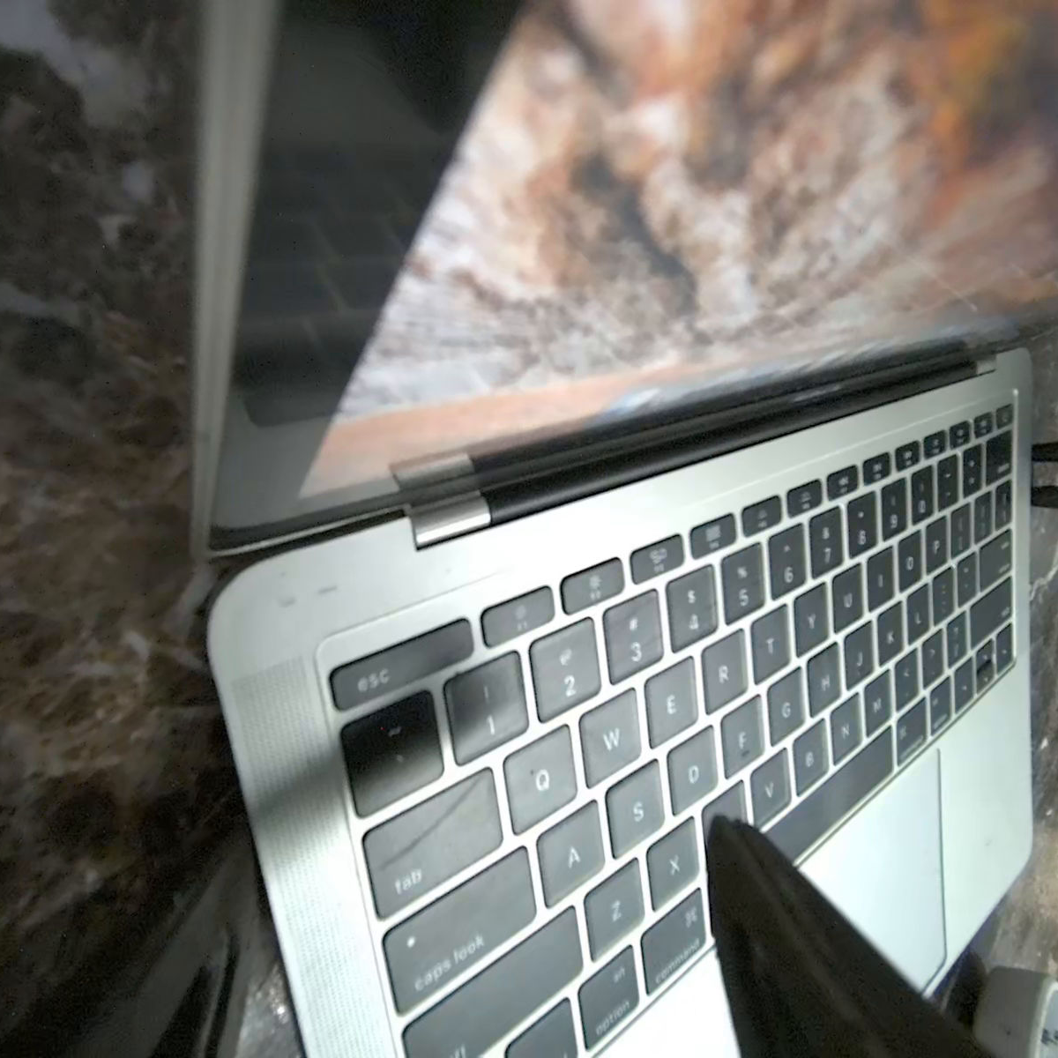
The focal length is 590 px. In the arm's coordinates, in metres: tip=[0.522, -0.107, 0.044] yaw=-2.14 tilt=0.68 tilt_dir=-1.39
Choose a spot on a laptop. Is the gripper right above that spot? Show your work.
Laptop: pixel (612, 600)
Where the gripper would land: (445, 811)
Error right in the image ~ 0.042 m
Error up in the image ~ 0.031 m
Image right, in the arm's axes = (cos(yaw), sin(yaw)) = (cos(-2.14), sin(-2.14)) = (-0.539, -0.842)
Image up, in the arm's axes = (-sin(yaw), cos(yaw)) = (0.842, -0.539)
Move = error right * image right + error up * image up = 0.042 * (-0.539, -0.842) + 0.031 * (0.842, -0.539) = (0.003, -0.052) m
Target = tip + move = (0.522, -0.107) + (0.003, -0.052) = (0.525, -0.159) m
Distance to move = sqrt(0.003**2 + (-0.052)**2) = 0.052 m
Lined up (within 0.02 m)? 0.052 >= 0.02, so no
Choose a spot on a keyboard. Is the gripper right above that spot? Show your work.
Keyboard: pixel (735, 674)
Where the gripper would land: (445, 811)
Error right in the image ~ 0.085 m
Error up in the image ~ 0.010 m
Image right, in the arm's axes = (cos(yaw), sin(yaw)) = (cos(-2.14), sin(-2.14)) = (-0.539, -0.842)
Image up, in the arm's axes = (-sin(yaw), cos(yaw)) = (0.842, -0.539)
Move = error right * image right + error up * image up = 0.085 * (-0.539, -0.842) + 0.010 * (0.842, -0.539) = (-0.037, -0.077) m
Target = tip + move = (0.522, -0.107) + (-0.037, -0.077) = (0.485, -0.184) m
Distance to move = sqrt((-0.037)**2 + (-0.077)**2) = 0.085 m
Lined up (within 0.02 m)? 0.085 >= 0.02, so no
